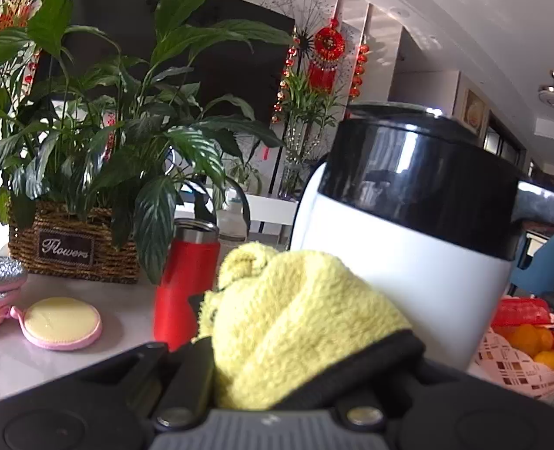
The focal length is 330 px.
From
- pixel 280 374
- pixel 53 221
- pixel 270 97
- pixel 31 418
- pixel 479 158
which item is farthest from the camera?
pixel 270 97

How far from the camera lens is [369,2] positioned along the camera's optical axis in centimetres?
240.0

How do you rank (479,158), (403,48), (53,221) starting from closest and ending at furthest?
1. (479,158)
2. (53,221)
3. (403,48)

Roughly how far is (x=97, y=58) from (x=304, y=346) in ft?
7.544

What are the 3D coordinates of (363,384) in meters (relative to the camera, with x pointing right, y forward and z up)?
(0.021, 0.070, -0.038)

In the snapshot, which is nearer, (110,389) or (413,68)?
(110,389)

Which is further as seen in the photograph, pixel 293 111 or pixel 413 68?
pixel 413 68

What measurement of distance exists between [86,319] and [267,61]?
221.8 centimetres

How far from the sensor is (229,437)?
0.051m

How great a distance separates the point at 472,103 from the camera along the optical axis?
10.666 feet

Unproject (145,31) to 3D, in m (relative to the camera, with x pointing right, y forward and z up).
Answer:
(-0.880, 1.792, 1.340)

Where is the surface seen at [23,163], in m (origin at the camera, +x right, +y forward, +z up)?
(-0.353, 0.346, 0.094)

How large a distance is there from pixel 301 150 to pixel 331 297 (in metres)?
2.507

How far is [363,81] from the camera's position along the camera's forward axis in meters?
2.612

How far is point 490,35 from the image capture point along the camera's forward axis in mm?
2299

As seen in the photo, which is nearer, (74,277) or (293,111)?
(74,277)

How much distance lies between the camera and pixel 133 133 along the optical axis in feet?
1.236

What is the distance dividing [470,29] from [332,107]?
179.8cm

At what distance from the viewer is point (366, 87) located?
263.7 centimetres

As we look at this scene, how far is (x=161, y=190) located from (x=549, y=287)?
202.9 centimetres

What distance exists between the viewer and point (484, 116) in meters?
3.393

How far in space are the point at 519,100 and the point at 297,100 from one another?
325.7cm

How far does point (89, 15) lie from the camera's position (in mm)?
1589
